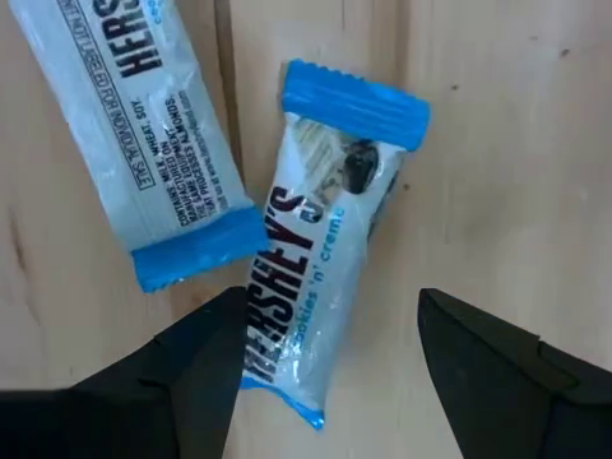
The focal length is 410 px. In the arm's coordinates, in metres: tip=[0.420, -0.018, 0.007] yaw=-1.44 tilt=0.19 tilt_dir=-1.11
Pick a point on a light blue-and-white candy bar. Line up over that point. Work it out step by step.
Light blue-and-white candy bar: at (319, 256)
Spot straight below the gripper: (335, 305)
Offset right in the picture: about -0.006 m
Offset up in the picture: about 0.016 m
Picture right, in the arm's axes = (cos(yaw), sin(yaw)) = (cos(-1.44), sin(-1.44)) = (0.130, -0.991)
Picture up, in the arm's axes = (-sin(yaw), cos(yaw)) = (0.991, 0.130)
Move = offset right * picture right + offset up * picture up = -0.006 * (0.130, -0.991) + 0.016 * (0.991, 0.130) = (0.015, 0.008) m
Target = tip + move = (0.420, -0.018) + (0.015, 0.008) = (0.435, -0.010) m
Distance to move = sqrt(0.015^2 + 0.008^2) = 0.017 m
Already lined up (within 0.02 m)? 0.017 < 0.02, so yes
